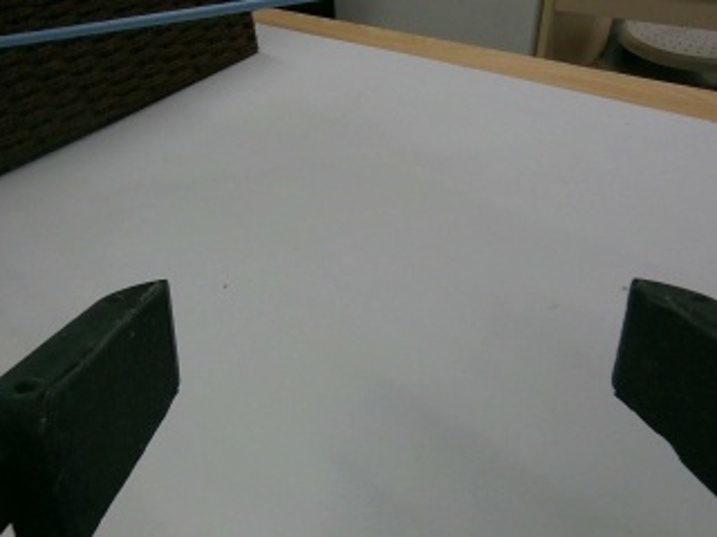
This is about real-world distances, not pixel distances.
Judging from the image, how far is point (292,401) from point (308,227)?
121 millimeters
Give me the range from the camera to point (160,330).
85 millimeters
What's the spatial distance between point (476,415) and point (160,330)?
153 millimeters
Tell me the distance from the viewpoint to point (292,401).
216 millimeters
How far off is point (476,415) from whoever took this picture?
203 millimeters
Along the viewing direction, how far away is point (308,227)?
302 millimeters
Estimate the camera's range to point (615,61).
1711 millimeters
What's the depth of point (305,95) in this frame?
435 millimeters
